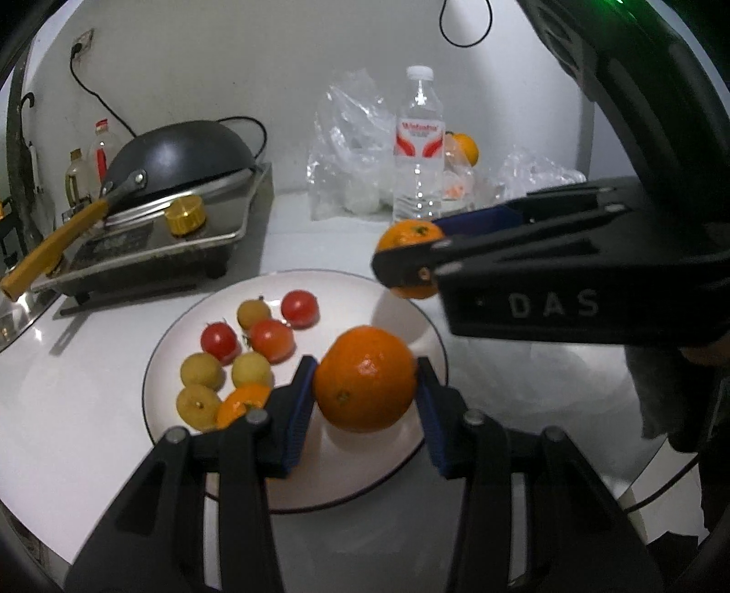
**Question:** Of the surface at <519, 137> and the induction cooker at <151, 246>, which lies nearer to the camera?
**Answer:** induction cooker at <151, 246>

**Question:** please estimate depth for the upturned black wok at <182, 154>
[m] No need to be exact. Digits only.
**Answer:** 0.29

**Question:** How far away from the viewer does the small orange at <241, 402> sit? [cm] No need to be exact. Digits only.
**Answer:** 10

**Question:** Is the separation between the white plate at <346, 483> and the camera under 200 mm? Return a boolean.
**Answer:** True

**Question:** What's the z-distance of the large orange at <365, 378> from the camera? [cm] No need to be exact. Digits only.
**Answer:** 9

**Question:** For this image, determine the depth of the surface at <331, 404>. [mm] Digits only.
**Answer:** 94

